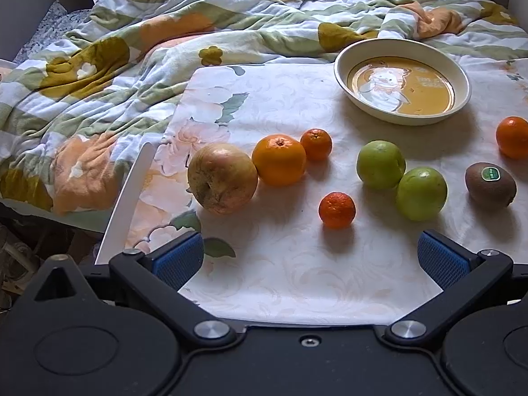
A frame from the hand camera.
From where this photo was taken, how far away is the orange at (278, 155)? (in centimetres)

33.5

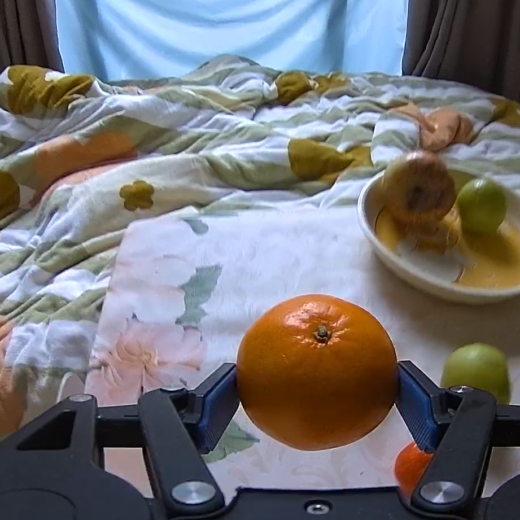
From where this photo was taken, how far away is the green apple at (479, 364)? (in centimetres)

24.8

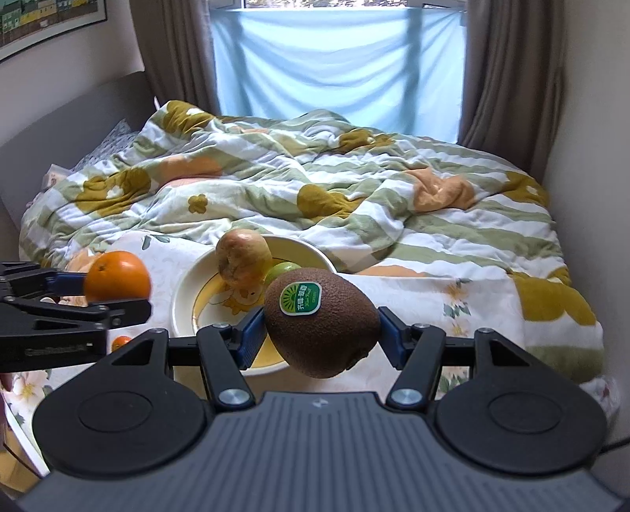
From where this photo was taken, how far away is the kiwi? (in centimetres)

11.1

